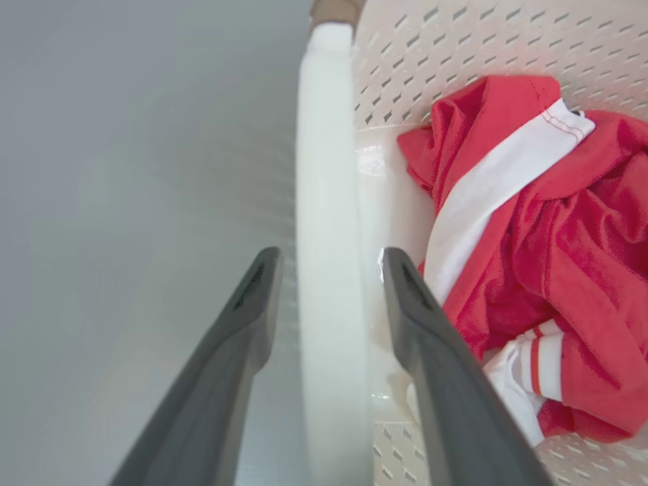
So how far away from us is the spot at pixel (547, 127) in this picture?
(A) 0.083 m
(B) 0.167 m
(B) 0.167 m
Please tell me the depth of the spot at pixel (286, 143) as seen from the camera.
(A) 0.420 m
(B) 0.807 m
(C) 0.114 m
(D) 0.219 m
(D) 0.219 m
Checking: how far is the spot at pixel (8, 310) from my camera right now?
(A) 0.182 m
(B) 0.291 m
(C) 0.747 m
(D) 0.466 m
(A) 0.182 m
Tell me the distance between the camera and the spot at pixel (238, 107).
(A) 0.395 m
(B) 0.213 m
(B) 0.213 m
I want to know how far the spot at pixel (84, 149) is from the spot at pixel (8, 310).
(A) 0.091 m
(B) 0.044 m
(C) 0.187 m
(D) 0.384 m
(A) 0.091 m
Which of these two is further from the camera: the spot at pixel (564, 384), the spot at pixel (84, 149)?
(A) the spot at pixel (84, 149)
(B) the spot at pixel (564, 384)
(A) the spot at pixel (84, 149)
